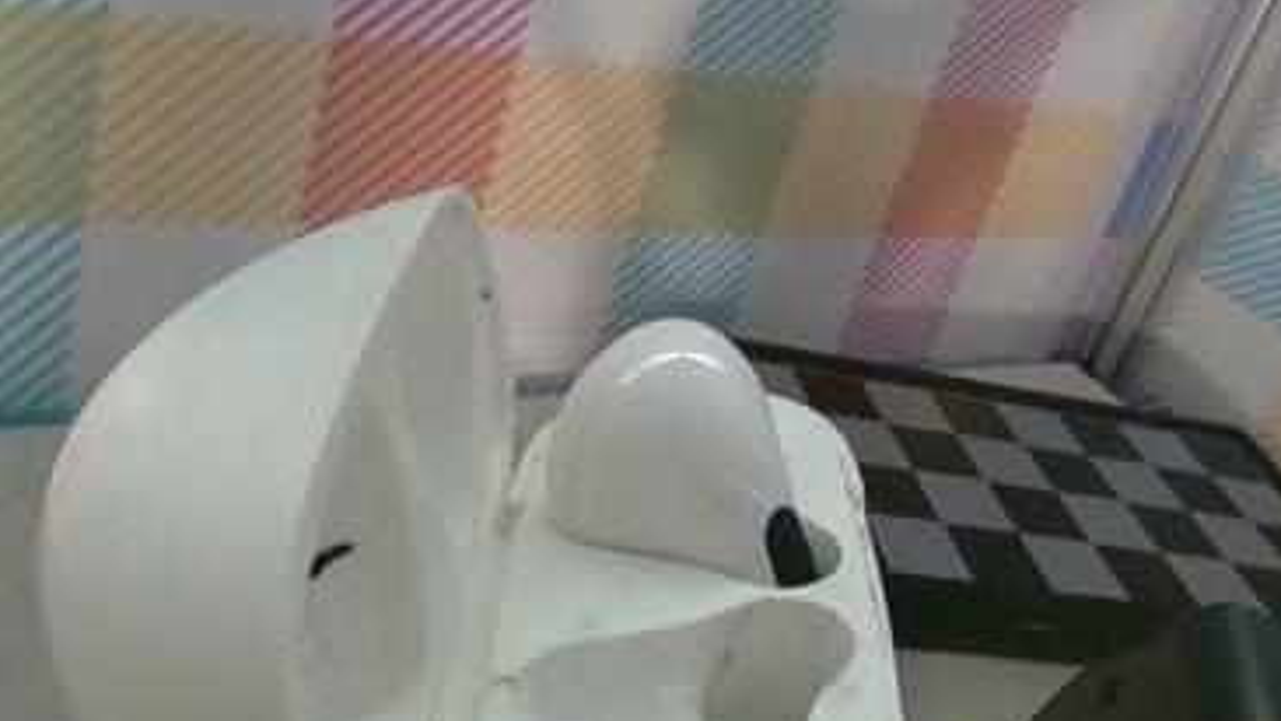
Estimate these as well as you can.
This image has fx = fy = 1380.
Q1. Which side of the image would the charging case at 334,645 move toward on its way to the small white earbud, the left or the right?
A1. right

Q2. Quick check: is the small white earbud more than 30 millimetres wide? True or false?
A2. false

